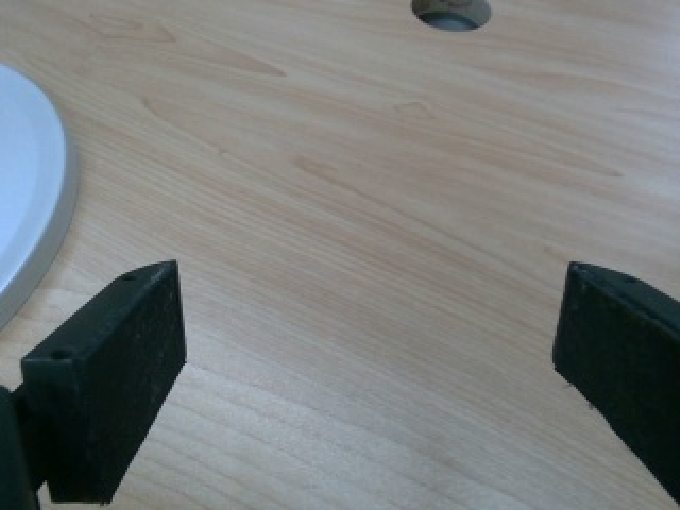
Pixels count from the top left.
The distance from the camera to the spot at pixel [300, 360] is 164 millimeters.
Relative to the camera, the spot at pixel [173, 124] sits at a depth of 223 millimeters.
Along the camera's viewing axis, the spot at pixel [226, 86] is 239 millimeters out.
Between the spot at pixel [213, 370] and the spot at pixel [120, 24], the one more in the foreground is the spot at pixel [213, 370].
The range offset of the spot at pixel [211, 81] beyond the spot at pixel [245, 287] is 62 millimeters.
Measured in 3D, the distance from the spot at pixel [173, 124] to the spot at pixel [211, 81] is 35 millimeters.
